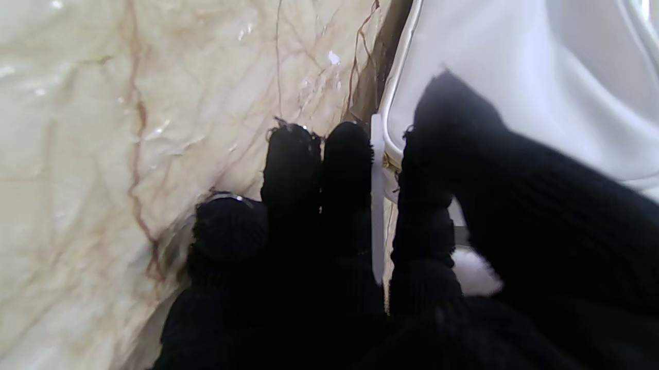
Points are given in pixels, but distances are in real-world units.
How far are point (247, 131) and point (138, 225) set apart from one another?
0.173 feet

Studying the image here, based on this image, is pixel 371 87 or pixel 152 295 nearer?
pixel 152 295

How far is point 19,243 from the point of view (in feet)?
0.200

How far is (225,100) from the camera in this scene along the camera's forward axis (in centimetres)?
10.4

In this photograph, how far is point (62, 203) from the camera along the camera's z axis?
0.219 feet

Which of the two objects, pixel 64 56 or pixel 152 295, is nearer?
pixel 64 56

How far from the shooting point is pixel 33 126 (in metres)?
0.060

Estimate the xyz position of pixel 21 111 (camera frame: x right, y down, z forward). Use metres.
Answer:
(-0.065, -0.015, 0.058)

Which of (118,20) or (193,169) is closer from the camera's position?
(118,20)

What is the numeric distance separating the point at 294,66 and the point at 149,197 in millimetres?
88

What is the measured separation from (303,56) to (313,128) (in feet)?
0.123

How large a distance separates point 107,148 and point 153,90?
21 millimetres

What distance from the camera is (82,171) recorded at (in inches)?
2.73

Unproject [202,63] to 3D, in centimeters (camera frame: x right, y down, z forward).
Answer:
(-4.2, -4.0, 9.3)

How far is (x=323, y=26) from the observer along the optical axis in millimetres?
150

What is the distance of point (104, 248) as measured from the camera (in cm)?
7.6

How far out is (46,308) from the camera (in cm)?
6.7

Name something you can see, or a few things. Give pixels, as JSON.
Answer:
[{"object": "bag", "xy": [514, 76]}]
